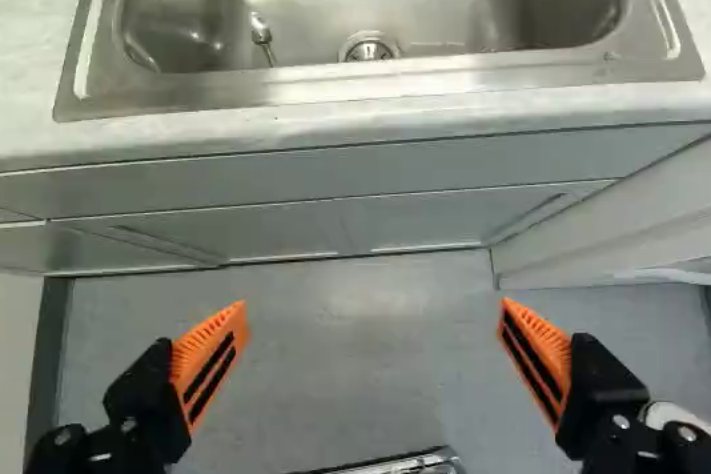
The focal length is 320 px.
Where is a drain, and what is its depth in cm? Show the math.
Pixel: (365, 45)
Endpoints: (342, 47), (396, 47)
Span in the image = 396 - 342 = 54 px
Real span ~ 9.3 cm
Distance = focal length * real span / span in the image = 320 * 9.3 / 54 = 55.1 cm
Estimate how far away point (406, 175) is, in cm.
41.1
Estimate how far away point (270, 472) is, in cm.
96.3
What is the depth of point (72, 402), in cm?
100.0
